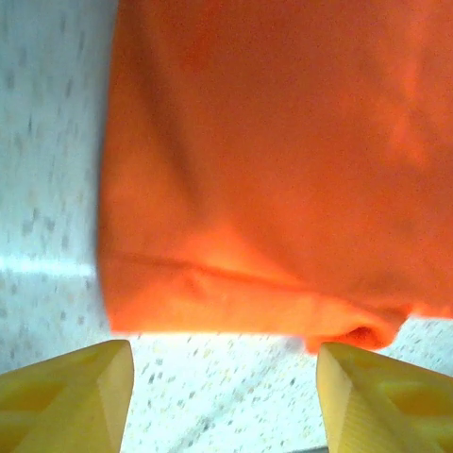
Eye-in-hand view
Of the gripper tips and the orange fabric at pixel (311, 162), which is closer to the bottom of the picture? The gripper tips are closer to the bottom edge than the orange fabric at pixel (311, 162).
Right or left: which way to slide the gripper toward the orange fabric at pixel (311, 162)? Right, as far as I can tell.
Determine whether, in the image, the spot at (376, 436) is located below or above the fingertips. In the image, the spot at (376, 436) is below the fingertips.
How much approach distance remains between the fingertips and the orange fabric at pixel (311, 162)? Roughly 11.3 centimeters.
